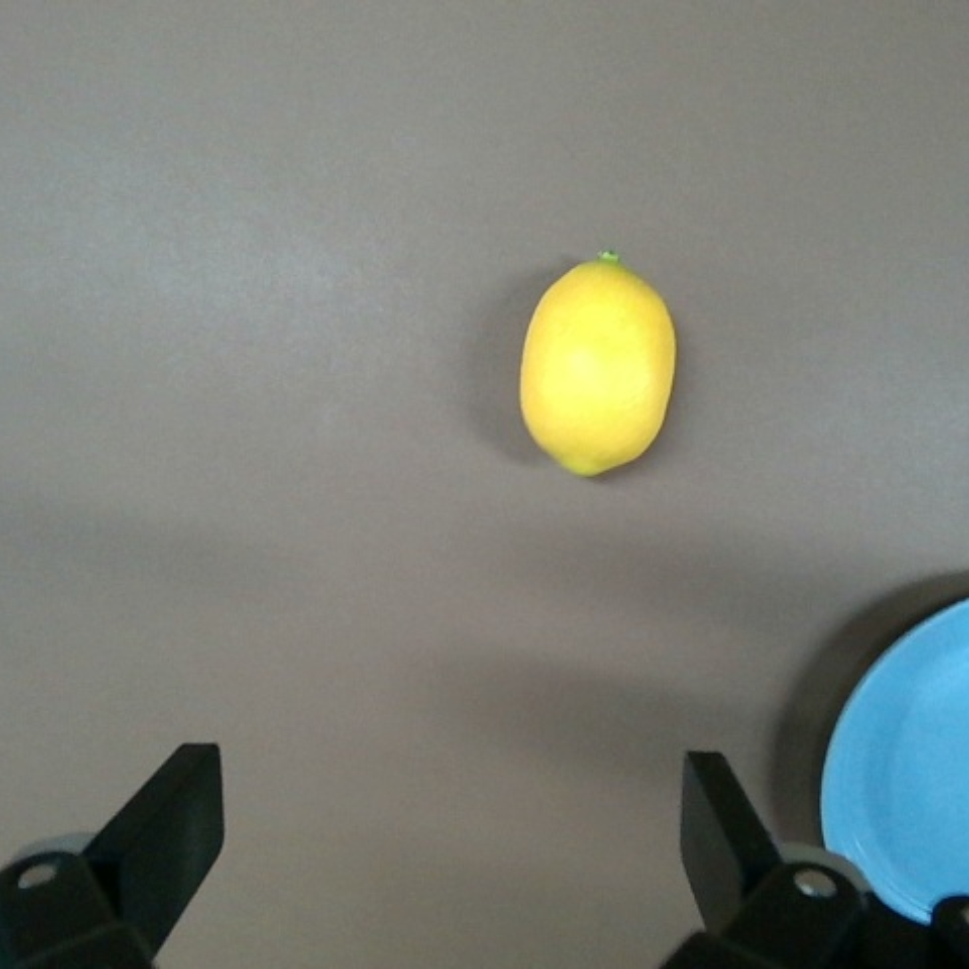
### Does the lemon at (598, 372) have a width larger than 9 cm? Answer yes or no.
no

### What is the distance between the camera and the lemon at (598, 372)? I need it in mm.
Its depth is about 297 mm.

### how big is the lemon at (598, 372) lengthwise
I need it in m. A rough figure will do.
Best guess, 0.09 m.

